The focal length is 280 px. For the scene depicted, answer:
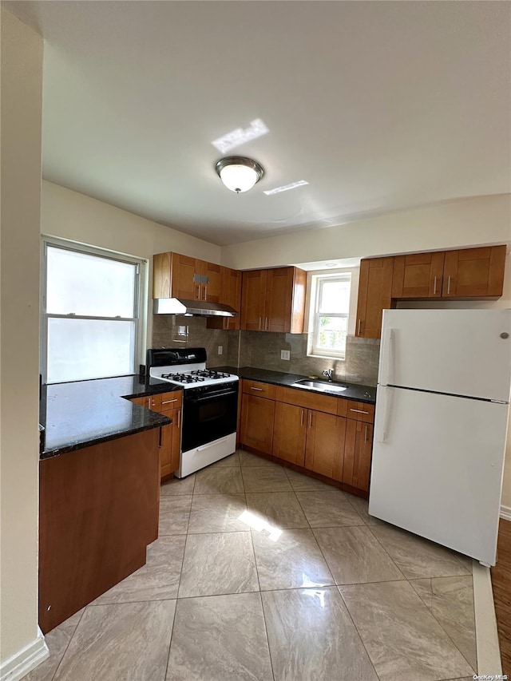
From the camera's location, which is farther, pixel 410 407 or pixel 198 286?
pixel 198 286

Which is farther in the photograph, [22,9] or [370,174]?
[370,174]

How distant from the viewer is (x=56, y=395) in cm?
207

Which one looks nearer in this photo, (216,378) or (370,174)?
(370,174)

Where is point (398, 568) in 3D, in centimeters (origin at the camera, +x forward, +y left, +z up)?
(182, -93, -148)

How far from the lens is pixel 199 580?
1.67m

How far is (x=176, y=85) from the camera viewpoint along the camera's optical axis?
1.22 m

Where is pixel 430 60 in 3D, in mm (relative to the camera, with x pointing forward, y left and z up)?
(1060, -665, 1063)

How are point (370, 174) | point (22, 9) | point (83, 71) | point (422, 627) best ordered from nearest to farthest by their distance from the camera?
1. point (22, 9)
2. point (83, 71)
3. point (422, 627)
4. point (370, 174)

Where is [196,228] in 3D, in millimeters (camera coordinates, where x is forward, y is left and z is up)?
(3113, 654, 1246)

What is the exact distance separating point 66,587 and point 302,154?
2659mm

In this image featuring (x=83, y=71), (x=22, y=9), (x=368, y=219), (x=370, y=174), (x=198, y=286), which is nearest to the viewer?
(x=22, y=9)

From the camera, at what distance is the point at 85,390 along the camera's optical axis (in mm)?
2236

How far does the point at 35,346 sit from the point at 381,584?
7.44 feet

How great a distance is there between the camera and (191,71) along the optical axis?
3.78 ft

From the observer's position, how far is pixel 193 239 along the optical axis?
11.2 ft

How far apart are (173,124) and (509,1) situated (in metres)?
1.36

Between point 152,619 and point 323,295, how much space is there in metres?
3.18

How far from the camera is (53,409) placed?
176 cm

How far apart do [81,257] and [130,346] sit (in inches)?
38.5

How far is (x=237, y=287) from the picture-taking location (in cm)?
365

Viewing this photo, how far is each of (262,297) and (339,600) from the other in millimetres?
2803

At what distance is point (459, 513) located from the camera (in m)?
1.91
